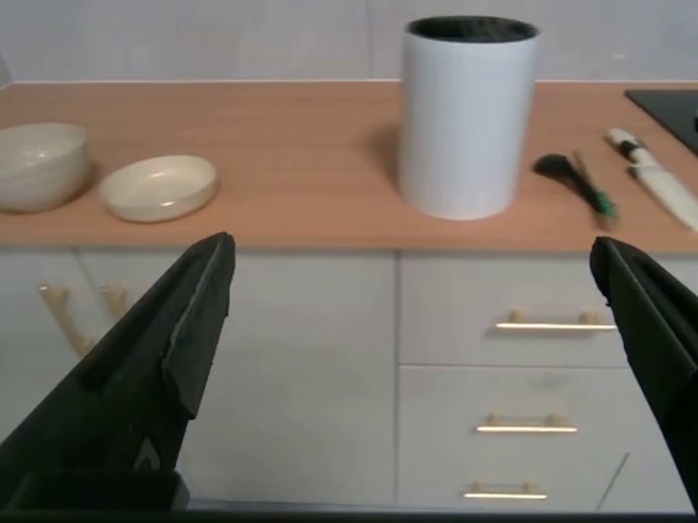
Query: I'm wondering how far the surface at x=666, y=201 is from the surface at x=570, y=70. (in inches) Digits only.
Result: 19.6
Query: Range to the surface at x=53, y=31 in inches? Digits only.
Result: 39.3
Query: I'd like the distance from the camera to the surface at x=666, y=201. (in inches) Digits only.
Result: 21.1
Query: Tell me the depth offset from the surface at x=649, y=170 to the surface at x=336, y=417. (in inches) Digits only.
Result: 7.2
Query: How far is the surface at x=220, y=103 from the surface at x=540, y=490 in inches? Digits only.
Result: 37.2
